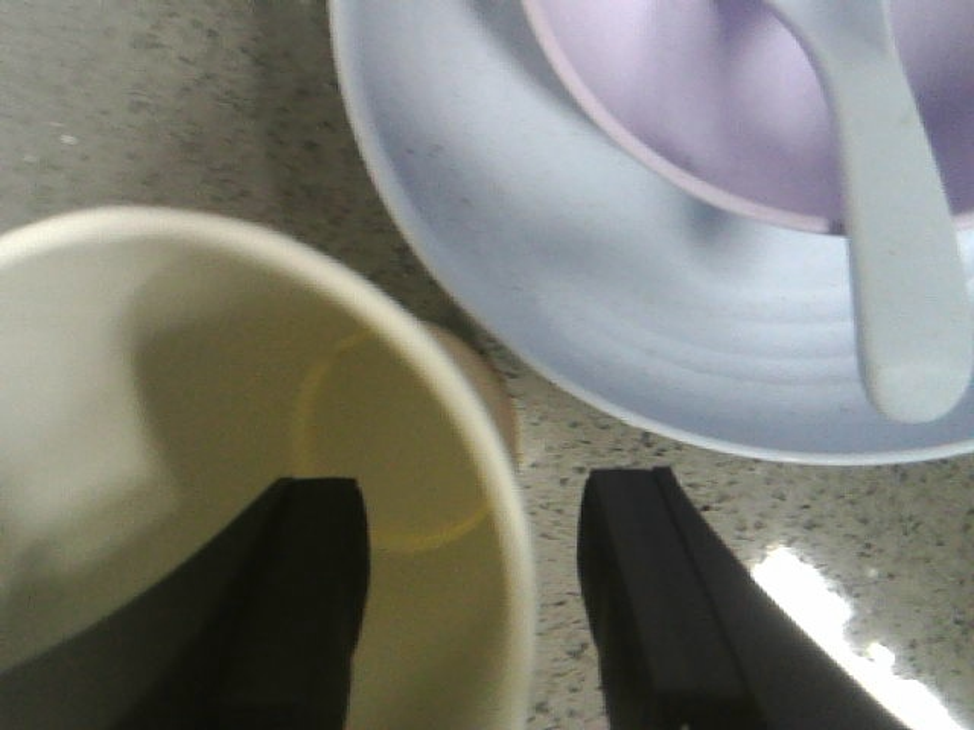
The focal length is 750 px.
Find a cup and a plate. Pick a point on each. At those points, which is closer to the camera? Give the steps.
Cup: pixel (190, 358), depth ≈ 14.0 cm
Plate: pixel (688, 318), depth ≈ 19.6 cm
Depths: 14.0 < 19.6
Closer: cup
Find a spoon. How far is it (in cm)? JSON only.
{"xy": [915, 330], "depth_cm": 12.6}
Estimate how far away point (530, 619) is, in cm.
9.0
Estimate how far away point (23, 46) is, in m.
0.24
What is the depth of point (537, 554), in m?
0.22
